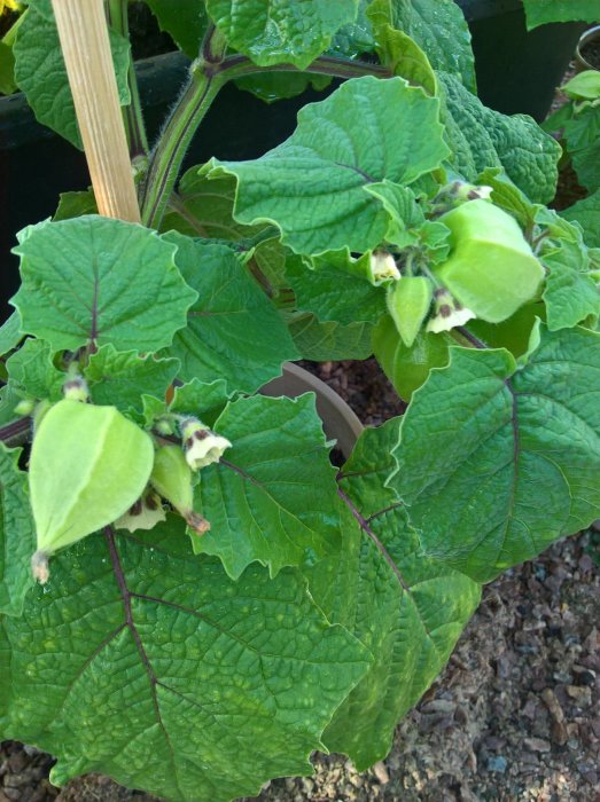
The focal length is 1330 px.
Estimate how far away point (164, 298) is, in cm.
38.0
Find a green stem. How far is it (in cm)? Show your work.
Location: (316, 67)
Opposite edges: (219, 67), (391, 73)
Span in pixels = √((391 - 219)² + (73 - 67)²) = 172 px
Actual span ≈ 6.0 cm
Depth = focal length · actual span / span in pixels = 1330 · 6.0 / 172 = 46.4 cm
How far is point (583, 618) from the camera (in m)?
0.632
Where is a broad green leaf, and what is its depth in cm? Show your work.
Location: (386, 604)
Opposite edges: (382, 429), (386, 755)
Span in pixels = √((386 - 382)² + (755 - 429)²) = 326 px
Actual span ≈ 11.9 cm
Depth = focal length · actual span / span in pixels = 1330 · 11.9 / 326 = 48.5 cm
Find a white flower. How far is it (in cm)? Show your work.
Location: (202, 445)
Opposite edges: (184, 422), (215, 461)
Span in pixels = √((215 - 184)² + (461 - 422)²) = 50 px
Actual span ≈ 1.3 cm
Depth = focal length · actual span / span in pixels = 1330 · 1.3 / 50 = 34.6 cm
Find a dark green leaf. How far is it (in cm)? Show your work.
Location: (100, 284)
Opposite edges: (22, 268), (189, 305)
Span in pixels = √((189 - 22)² + (305 - 268)²) = 171 px
Actual span ≈ 4.9 cm
Depth = focal length · actual span / span in pixels = 1330 · 4.9 / 171 = 38.1 cm
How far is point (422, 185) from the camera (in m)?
0.395
